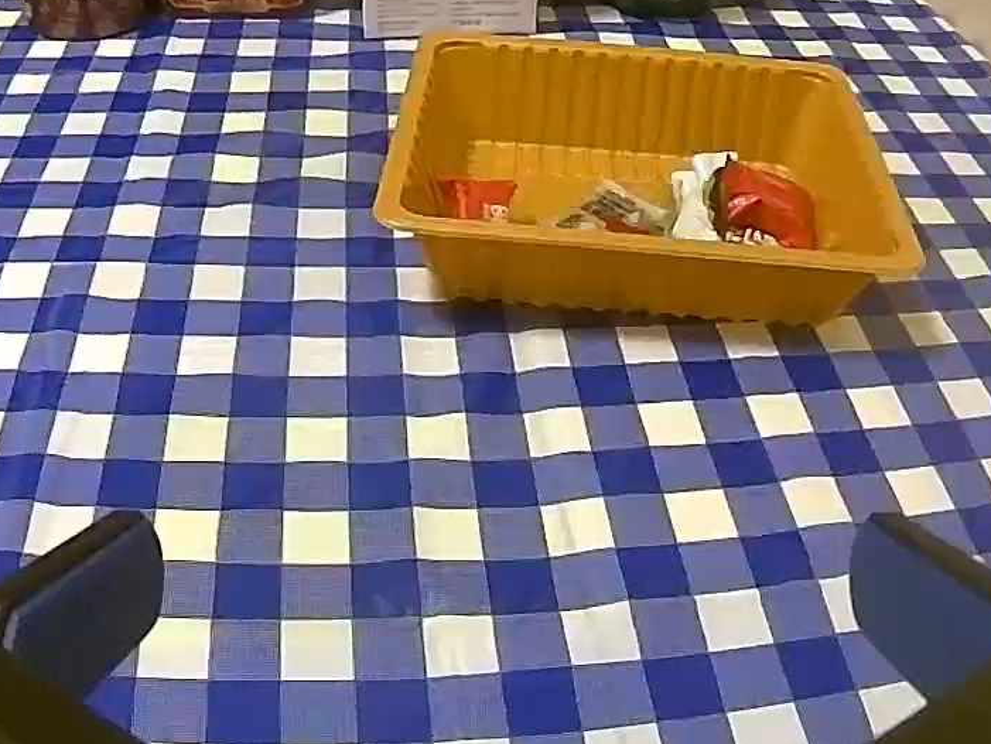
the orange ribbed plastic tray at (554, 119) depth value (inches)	26
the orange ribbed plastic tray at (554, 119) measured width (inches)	11
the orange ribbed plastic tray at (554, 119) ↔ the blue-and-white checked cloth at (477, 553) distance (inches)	13
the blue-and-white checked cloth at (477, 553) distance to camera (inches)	16
